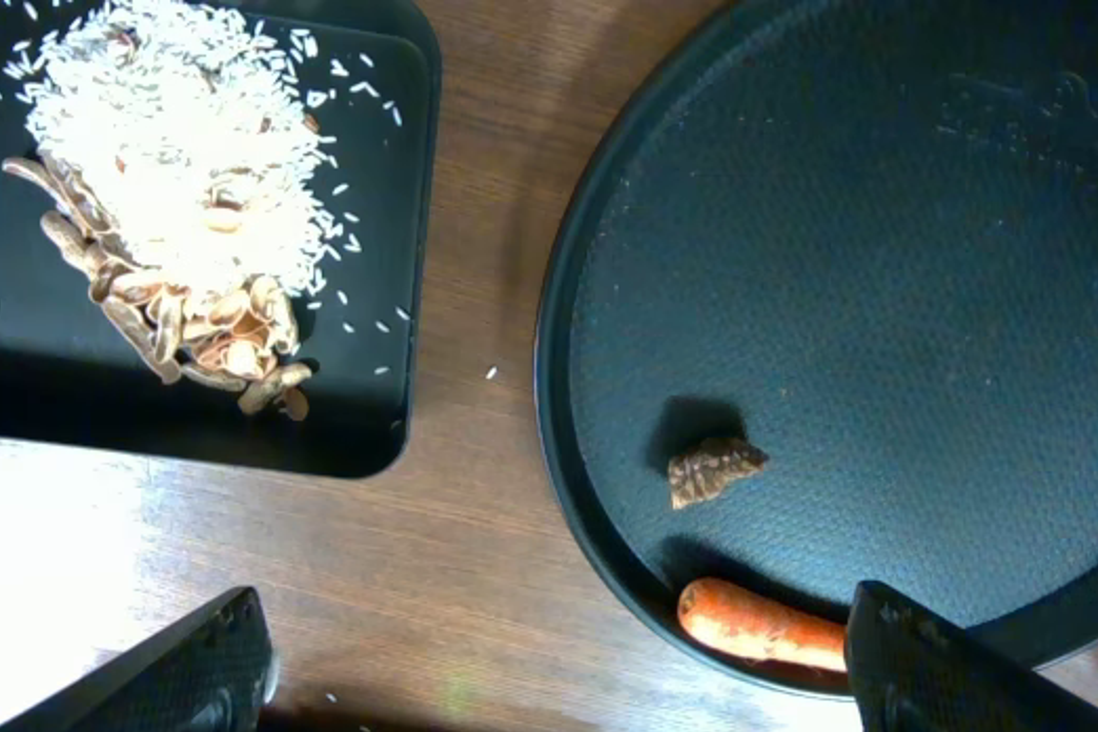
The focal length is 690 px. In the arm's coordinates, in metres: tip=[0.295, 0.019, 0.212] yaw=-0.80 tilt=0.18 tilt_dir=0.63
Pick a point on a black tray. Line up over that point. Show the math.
Black tray: at (26, 371)
Where the gripper would land: (549, 323)
Gap right in the picture ~ -0.237 m
Gap up in the picture ~ -0.025 m
Picture right, in the arm's axes = (cos(yaw), sin(yaw)) = (cos(-0.80), sin(-0.80)) = (0.697, -0.717)
Picture up, in the arm's axes = (-sin(yaw), cos(yaw)) = (0.717, 0.697)
Move = gap right * picture right + gap up * picture up = -0.237 * (0.697, -0.717) + (-0.025) * (0.717, 0.697) = (-0.183, 0.153) m
New position = tip + move = (0.295, 0.019) + (-0.183, 0.153) = (0.112, 0.172) m
Distance to move = sqrt((-0.183)**2 + 0.153**2) = 0.239 m
Lined up to begin with (within 0.02 m)? 0.239 >= 0.02, so no
